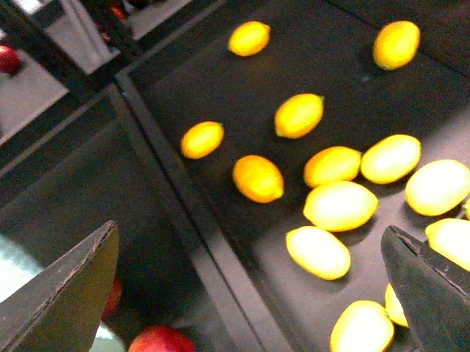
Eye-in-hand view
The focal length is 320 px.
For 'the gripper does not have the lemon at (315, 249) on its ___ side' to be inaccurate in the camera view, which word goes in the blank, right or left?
right
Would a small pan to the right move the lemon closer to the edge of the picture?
no
